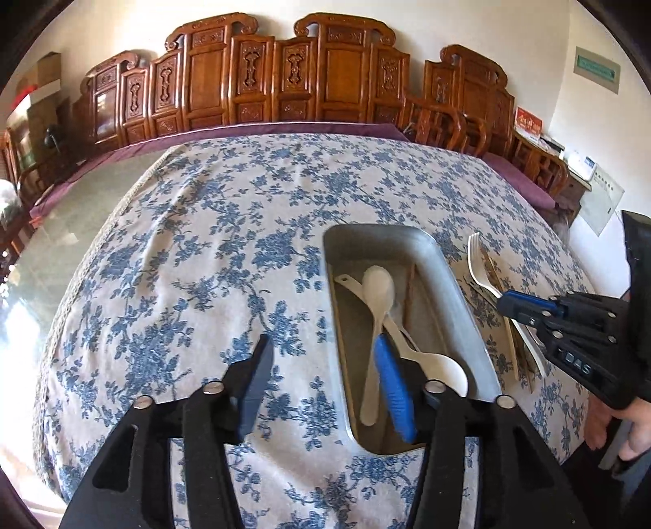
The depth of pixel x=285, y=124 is 40.3 inches.
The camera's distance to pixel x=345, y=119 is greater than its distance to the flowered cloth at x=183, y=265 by 32.9 inches.
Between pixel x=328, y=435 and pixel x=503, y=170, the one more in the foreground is pixel x=328, y=435.
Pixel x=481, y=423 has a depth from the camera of 2.3 inches.
